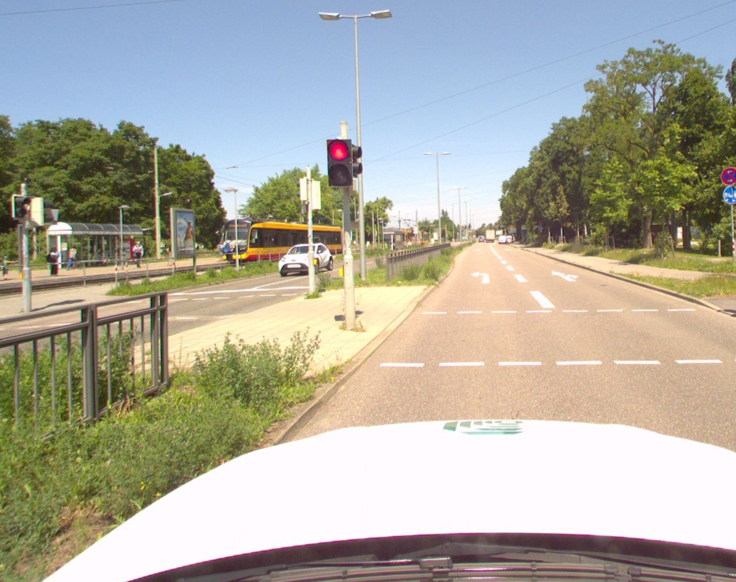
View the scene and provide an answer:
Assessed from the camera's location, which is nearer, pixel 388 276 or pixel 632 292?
pixel 632 292

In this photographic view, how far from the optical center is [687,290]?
10395 millimetres

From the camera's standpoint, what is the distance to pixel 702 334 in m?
6.54

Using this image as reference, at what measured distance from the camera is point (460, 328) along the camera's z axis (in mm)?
8036

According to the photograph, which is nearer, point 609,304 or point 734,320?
point 734,320

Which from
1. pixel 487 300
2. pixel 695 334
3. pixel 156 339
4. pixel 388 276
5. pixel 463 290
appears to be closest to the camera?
pixel 156 339

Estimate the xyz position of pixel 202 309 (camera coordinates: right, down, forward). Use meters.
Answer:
(-3.82, 0.39, 13.27)

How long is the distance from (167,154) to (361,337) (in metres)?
71.2

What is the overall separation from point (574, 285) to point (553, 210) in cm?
4483

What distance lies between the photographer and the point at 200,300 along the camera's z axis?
16080 mm

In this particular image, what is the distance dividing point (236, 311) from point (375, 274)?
6612 millimetres

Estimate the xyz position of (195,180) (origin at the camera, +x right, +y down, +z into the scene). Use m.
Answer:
(-22.30, -15.01, 71.97)

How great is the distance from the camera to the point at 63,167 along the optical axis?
59.6 meters

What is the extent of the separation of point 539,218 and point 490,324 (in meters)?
62.7

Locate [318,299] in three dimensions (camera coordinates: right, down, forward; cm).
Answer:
(-106, 18, 1273)

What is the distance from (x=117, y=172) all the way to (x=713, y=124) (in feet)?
189

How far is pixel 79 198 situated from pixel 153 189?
12.8m

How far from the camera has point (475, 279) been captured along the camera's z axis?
17.1m

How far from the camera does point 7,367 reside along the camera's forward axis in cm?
449

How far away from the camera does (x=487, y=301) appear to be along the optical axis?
11.1m

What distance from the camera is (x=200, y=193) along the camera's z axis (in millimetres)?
80078

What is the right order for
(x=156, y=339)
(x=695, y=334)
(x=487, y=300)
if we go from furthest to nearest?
(x=487, y=300)
(x=695, y=334)
(x=156, y=339)

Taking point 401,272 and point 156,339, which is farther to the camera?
point 401,272
